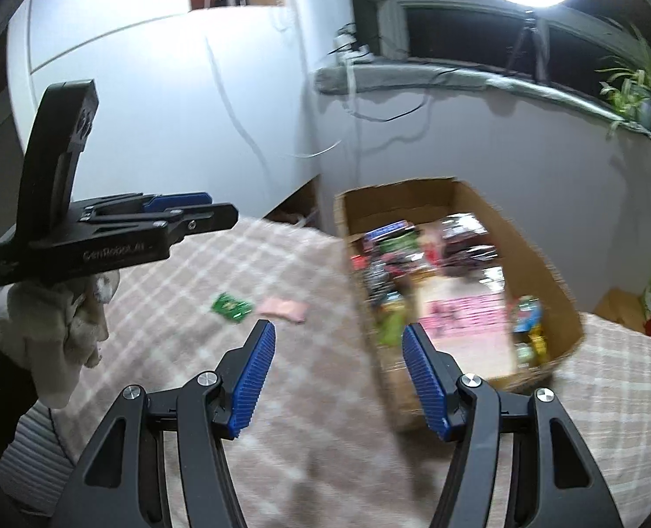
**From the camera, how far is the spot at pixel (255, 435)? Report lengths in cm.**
About 18.2 centimeters.

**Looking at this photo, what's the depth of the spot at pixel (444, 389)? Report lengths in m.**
About 0.071 meters.

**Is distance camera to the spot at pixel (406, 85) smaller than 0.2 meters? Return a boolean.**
False

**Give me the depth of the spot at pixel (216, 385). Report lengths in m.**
About 0.072 meters.

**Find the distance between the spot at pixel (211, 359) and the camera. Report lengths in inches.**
About 9.5 inches.

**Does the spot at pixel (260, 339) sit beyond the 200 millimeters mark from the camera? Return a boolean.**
False

